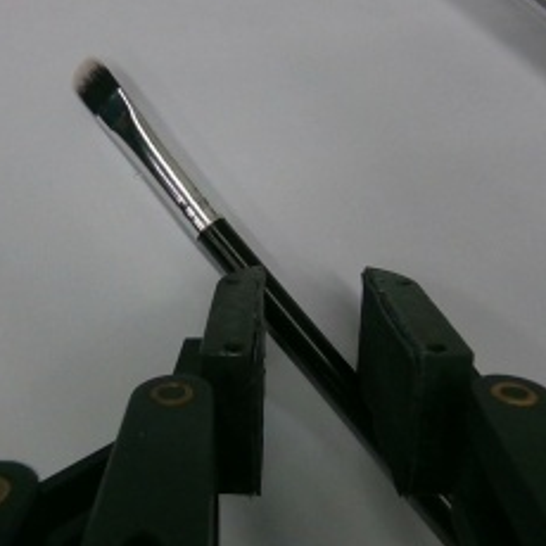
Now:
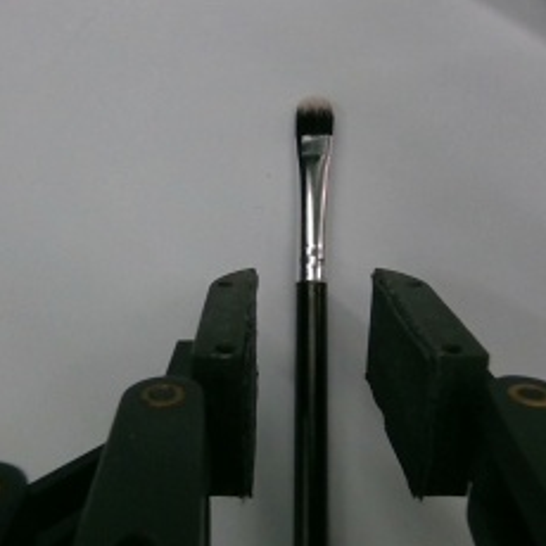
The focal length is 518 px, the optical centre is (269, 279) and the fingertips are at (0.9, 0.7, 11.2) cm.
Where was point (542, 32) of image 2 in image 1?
[476, 14]
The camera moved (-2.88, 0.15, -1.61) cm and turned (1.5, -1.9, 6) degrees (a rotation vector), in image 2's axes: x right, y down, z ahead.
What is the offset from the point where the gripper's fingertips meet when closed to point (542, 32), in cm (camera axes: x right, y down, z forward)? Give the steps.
In image 1: (476, 14)
Lens distortion: small
With the camera's turn undone = (476, 14) rotated by (-1.5, 1.9, -6) degrees = (465, 7)
Disparity in x = 465 - 542 = -77 px
Pixels from centre = 465 - 269 = 196 px
Depth = (focal length × move right - pixels from centre × move ahead) / disparity = (518 × (-2.88) - 196 × (-1.61)) / (-77) = (-1491.84 - (-315.56)) / (-77) = -1176.28 / (-77) = 15.3 cm
Right of the camera ≈ 8.2 cm
Down from the camera ≈ -7.4 cm
Offset = (right, down, depth) - fingertips = (8.2, -7.4, 15.3) - (0.9, 0.7, 11.2) = (7.3, -8.1, 4.1) cm
Is that point where the fingertips would close? no
